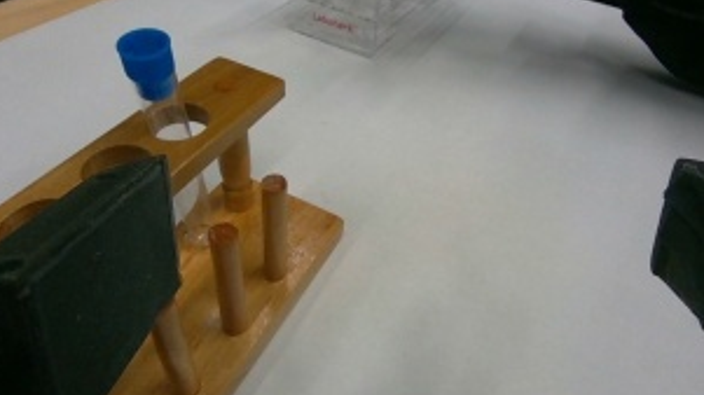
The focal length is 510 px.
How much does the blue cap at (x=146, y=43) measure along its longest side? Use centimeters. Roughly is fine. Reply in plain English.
Tip to tip, the blue cap at (x=146, y=43) measures about 2 cm.
